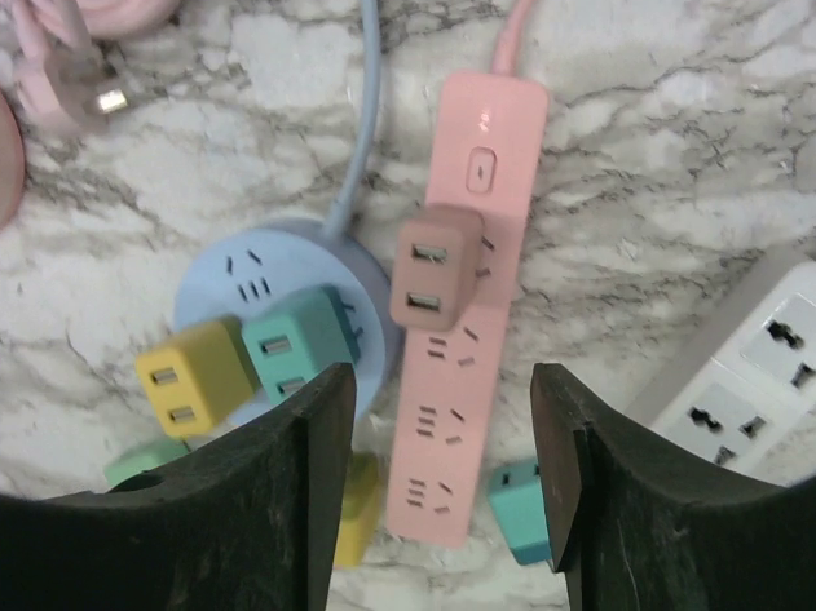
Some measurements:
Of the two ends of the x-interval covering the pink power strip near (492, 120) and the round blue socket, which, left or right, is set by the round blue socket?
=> left
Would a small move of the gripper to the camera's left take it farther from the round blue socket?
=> no
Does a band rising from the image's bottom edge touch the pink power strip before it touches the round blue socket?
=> no
